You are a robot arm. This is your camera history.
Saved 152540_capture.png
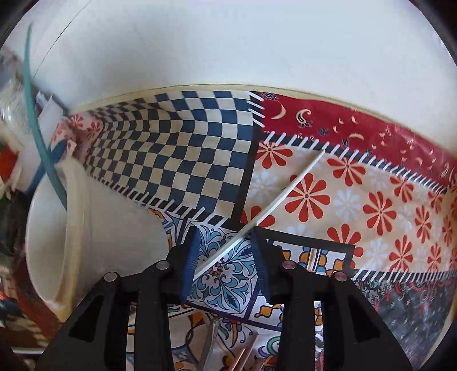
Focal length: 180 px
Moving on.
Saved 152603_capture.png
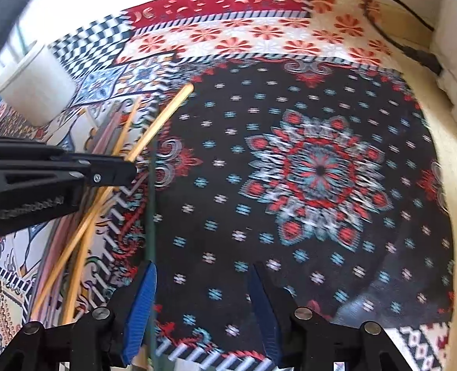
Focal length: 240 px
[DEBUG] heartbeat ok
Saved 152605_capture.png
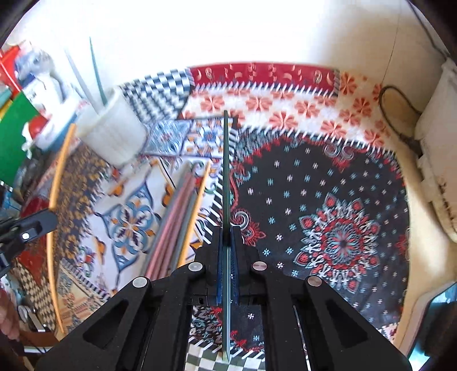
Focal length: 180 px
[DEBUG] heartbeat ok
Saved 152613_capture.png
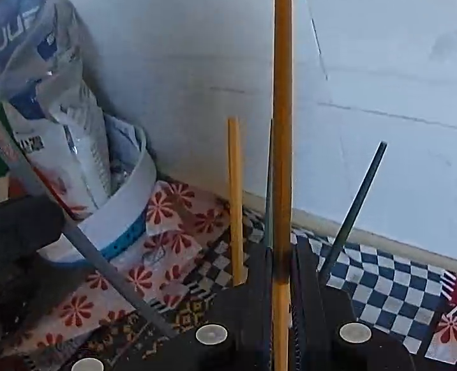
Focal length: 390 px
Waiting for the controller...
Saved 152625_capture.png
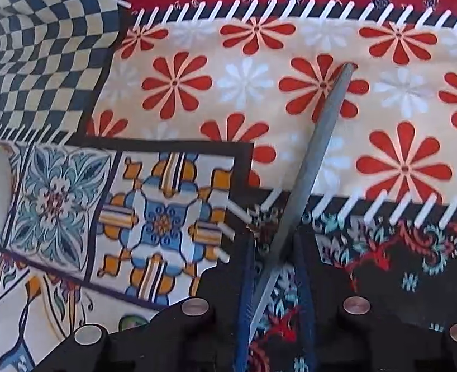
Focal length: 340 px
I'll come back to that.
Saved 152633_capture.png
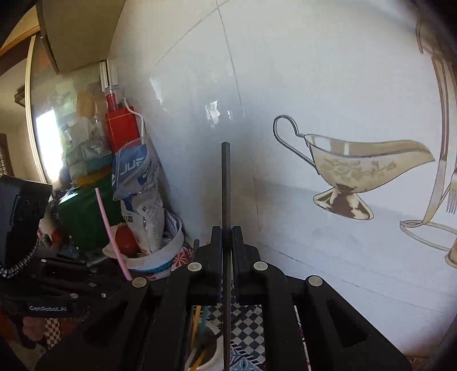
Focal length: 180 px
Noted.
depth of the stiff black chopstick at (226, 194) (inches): 5.0
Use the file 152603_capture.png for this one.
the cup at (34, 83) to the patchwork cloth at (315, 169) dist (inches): 11.6
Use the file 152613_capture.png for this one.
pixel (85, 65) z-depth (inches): 17.6
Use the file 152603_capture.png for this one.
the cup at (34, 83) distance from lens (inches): 7.4
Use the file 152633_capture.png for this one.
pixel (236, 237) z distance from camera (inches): 4.1
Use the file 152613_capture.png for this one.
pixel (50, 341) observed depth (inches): 14.2
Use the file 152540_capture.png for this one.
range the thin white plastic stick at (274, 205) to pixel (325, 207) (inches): 1.6
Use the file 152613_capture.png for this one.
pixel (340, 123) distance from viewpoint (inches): 9.9
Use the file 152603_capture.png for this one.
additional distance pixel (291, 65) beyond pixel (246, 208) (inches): 2.1
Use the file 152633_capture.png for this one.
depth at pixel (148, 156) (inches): 13.4
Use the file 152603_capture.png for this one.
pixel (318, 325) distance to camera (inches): 2.7
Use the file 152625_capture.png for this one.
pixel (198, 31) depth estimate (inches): 6.8
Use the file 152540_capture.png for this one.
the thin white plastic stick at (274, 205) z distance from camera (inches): 5.0
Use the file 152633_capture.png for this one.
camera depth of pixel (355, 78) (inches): 2.8
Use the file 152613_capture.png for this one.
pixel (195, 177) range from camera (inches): 17.8
